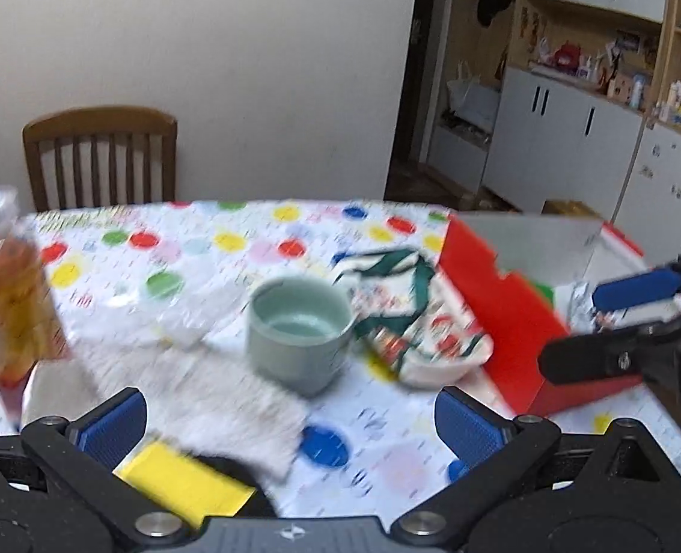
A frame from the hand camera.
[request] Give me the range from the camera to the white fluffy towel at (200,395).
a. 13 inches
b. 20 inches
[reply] a
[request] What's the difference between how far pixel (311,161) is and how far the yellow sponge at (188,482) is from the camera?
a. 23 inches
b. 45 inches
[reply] b
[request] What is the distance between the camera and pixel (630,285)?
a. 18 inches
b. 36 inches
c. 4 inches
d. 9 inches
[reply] d
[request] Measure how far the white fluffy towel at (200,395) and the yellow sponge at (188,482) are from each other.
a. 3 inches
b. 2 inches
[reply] a
